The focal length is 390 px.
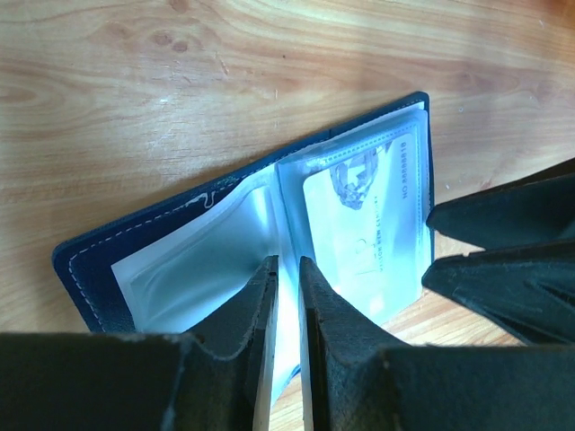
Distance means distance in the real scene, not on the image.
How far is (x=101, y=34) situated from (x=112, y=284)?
6.8cm

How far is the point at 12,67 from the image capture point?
92 mm

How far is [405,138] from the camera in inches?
6.13

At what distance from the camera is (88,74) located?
10.1 centimetres

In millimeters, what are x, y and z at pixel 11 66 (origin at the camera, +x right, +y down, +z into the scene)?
(-65, -35, 92)

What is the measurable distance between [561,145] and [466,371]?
11.98 inches

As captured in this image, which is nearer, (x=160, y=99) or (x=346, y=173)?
(x=160, y=99)

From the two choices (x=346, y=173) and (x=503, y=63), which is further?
(x=503, y=63)

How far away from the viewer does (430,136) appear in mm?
187

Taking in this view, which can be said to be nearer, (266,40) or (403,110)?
(266,40)

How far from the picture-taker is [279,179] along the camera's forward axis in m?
0.14

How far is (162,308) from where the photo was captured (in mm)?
123

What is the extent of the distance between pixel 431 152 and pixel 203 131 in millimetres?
116

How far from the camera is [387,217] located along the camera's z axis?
163 mm

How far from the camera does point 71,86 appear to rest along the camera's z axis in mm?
99

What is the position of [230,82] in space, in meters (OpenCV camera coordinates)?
(-0.018, -0.042, 0.123)

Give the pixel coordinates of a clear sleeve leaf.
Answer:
(280, 233)

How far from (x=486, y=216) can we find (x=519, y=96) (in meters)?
0.10
